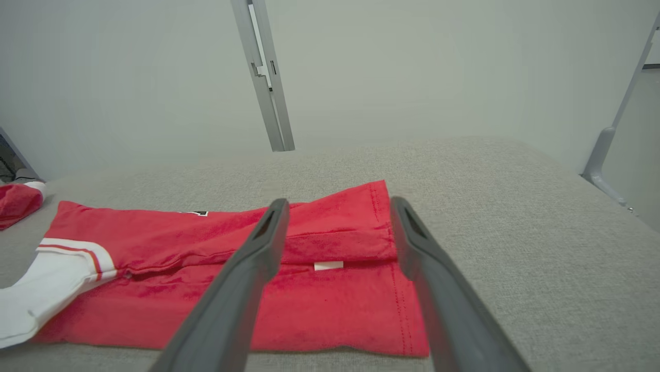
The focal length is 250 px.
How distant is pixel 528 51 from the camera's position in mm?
632

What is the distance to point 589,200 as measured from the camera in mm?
290

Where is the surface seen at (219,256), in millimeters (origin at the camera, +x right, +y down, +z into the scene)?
(-102, 67, 236)

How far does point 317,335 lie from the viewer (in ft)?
0.606

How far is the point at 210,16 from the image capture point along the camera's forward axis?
639 mm

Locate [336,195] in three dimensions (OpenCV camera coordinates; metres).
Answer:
(0.008, 0.012, 0.281)

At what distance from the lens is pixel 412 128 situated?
2.501 ft

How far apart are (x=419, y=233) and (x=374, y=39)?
2.231 ft

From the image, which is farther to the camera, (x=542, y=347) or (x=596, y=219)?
(x=596, y=219)

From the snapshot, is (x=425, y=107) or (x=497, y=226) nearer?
(x=497, y=226)

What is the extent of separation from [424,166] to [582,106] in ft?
2.229

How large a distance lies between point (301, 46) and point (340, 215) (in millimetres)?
571

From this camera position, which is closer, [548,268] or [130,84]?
[548,268]

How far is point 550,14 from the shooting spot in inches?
23.03

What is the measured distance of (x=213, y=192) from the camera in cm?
37.7

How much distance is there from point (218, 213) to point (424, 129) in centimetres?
64.9

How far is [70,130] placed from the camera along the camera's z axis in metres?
0.840

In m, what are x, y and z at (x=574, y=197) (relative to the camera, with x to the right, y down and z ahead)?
(0.295, 0.016, 0.296)

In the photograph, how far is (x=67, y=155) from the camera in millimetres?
896

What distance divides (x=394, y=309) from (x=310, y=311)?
0.211ft

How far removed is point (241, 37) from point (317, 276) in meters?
0.677

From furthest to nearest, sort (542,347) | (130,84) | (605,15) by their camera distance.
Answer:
(130,84), (605,15), (542,347)

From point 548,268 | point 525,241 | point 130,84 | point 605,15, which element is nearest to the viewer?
point 548,268
